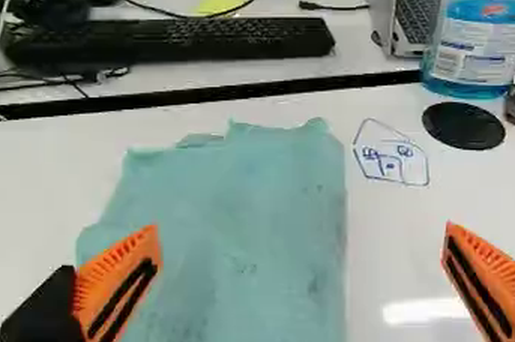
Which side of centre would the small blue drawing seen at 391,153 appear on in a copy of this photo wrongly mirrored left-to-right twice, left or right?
Right
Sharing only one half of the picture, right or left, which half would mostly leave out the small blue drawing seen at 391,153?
Left
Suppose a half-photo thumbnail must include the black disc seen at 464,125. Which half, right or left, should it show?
Right
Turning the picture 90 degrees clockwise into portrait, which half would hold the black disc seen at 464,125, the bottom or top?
Bottom
